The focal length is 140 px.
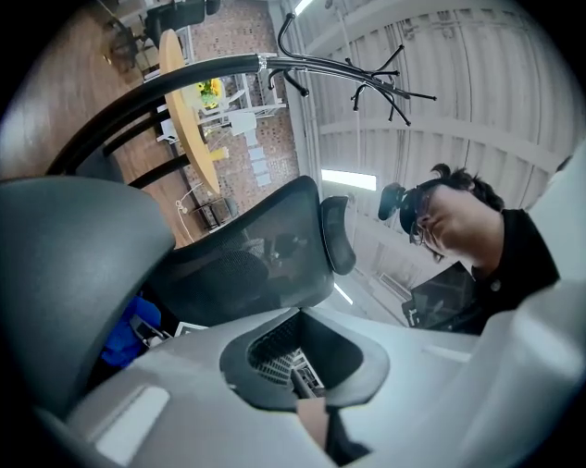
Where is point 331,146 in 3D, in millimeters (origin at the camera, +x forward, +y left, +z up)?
(2398, -740, 1690)

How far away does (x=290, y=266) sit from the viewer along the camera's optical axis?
0.45m

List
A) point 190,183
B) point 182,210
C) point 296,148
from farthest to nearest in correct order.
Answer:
point 296,148
point 190,183
point 182,210

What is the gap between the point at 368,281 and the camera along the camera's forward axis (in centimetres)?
256.1

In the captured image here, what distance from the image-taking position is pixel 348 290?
338.4cm

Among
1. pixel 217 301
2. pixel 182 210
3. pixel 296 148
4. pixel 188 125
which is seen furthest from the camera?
pixel 296 148

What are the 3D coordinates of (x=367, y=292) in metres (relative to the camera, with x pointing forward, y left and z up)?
(2.709, -1.618, -1.285)

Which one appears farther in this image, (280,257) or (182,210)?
(182,210)

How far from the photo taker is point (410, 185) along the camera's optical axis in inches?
59.42

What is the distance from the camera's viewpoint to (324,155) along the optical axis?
104.77 inches

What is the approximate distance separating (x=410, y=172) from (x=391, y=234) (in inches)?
38.85

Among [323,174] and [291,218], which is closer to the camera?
[291,218]

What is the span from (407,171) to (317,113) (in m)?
2.02

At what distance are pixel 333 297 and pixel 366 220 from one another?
296.1cm

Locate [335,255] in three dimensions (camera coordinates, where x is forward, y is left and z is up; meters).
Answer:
(0.563, -0.177, -0.090)

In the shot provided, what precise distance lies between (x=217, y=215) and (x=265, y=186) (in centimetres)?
109.5

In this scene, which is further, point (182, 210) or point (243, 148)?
point (243, 148)

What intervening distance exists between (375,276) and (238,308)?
2.86 m

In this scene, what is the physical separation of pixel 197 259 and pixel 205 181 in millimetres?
400

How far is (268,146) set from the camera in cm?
244.9

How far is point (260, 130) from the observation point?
226.2cm

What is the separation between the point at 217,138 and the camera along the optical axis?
79.57 inches

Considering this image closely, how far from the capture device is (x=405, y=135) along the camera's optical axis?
1.26 metres
